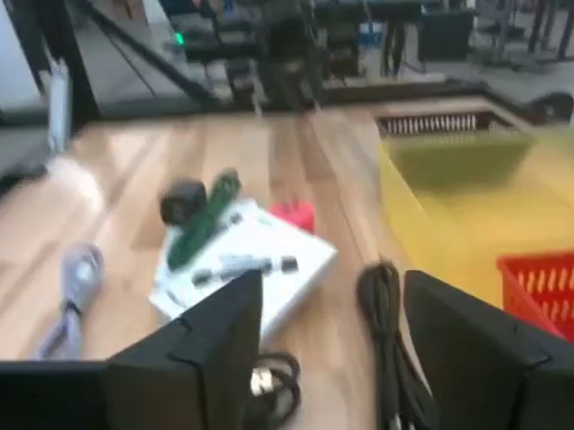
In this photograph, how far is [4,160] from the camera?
577 mm

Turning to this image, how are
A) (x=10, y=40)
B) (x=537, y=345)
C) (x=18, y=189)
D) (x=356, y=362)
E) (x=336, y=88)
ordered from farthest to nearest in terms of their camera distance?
1. (x=10, y=40)
2. (x=336, y=88)
3. (x=18, y=189)
4. (x=356, y=362)
5. (x=537, y=345)

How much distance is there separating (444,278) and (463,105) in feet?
1.74

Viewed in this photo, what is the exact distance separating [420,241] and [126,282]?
0.789 ft

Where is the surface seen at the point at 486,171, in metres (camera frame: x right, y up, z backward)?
(0.212, 0.046, -0.407)

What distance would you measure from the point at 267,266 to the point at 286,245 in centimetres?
2.5

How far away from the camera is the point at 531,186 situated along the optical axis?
0.41 metres

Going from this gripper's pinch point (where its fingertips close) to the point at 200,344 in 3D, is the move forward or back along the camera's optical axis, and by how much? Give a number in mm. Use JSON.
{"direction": "back", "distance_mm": 44}

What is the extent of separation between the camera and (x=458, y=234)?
13.97 inches

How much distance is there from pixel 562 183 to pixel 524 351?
0.44m

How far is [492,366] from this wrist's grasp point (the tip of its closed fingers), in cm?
4.9

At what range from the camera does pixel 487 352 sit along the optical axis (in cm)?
6.7

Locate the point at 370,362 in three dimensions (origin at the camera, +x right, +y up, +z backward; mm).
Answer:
(53, -95, -247)

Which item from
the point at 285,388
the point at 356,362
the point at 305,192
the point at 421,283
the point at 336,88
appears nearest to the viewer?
the point at 421,283

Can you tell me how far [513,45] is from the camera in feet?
13.32

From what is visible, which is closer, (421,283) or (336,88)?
(421,283)

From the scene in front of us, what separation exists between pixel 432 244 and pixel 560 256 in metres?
0.08

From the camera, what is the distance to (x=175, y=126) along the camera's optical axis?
2.219 ft

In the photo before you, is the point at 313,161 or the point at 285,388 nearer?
the point at 285,388

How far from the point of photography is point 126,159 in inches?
22.09

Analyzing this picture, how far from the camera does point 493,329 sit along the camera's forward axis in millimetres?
69

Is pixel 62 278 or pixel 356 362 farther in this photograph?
pixel 62 278

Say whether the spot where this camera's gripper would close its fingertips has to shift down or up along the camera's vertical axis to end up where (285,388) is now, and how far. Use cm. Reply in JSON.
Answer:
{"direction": "down", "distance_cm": 8.0}

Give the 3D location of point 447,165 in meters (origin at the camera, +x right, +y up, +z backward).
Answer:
(0.169, 0.052, -0.403)

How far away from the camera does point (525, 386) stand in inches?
2.27

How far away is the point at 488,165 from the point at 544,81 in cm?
388.9

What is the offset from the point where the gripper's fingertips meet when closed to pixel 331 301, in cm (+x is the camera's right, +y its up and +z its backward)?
(2.1, -4.7, -18.6)
